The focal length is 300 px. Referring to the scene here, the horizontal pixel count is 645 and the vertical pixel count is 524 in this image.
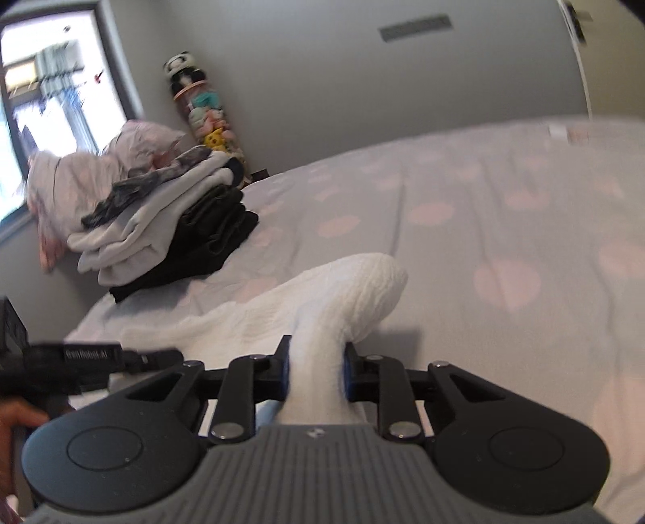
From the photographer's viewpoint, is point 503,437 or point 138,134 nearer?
point 503,437

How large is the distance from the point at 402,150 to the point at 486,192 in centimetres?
46.2

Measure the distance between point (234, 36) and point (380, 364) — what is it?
87.97 inches

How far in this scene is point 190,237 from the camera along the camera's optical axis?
482mm

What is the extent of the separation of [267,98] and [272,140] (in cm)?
30.1

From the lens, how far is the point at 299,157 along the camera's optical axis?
1.927 m

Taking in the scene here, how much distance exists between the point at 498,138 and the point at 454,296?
2.125 feet

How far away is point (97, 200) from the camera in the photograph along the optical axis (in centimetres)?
104.4

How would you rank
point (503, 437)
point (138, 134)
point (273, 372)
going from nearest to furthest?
1. point (503, 437)
2. point (273, 372)
3. point (138, 134)

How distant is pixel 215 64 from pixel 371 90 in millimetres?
1113

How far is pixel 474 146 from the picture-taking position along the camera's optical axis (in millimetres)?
632

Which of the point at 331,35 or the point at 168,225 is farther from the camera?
the point at 331,35

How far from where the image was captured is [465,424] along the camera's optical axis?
0.055 m

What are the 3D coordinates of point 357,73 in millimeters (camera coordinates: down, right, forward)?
(-1164, 232, 1493)

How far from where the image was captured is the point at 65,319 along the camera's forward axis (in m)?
1.063

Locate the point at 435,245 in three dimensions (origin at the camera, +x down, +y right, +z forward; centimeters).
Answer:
(-3.1, 13.5, 33.2)

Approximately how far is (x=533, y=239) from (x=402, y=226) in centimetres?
17.9

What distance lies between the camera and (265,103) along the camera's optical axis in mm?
1769

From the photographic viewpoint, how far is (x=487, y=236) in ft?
1.014

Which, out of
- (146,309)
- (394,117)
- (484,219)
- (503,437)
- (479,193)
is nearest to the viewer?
(503,437)

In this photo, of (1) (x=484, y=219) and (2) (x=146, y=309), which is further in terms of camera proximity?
(2) (x=146, y=309)

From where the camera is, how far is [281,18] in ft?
4.560

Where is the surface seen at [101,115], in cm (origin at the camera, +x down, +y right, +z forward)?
(-145.6, -201.6, 199.1)
